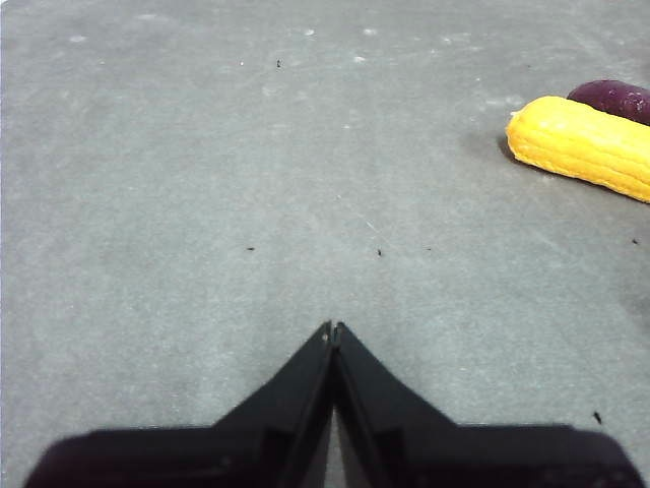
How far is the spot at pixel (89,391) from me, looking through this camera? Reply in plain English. Somewhere near 19.4 cm.
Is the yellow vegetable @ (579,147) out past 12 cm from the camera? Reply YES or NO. YES
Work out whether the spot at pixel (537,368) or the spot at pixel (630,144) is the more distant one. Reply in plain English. The spot at pixel (630,144) sits farther back.
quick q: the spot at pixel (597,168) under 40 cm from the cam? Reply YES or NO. YES
